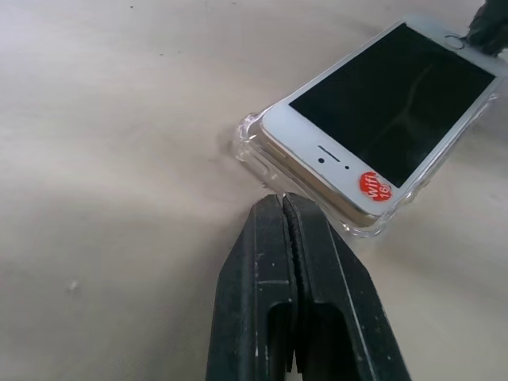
The physical length of the round red sticker comes to roughly 1.2 cm.
The vector from the phone at [362, 131] to the round red sticker at [378, 190] has a length of 2.8 cm.
Seen from the camera, the phone lies at a depth of 12.0 cm.
The distance from the camera to the round red sticker is 10.4 cm.
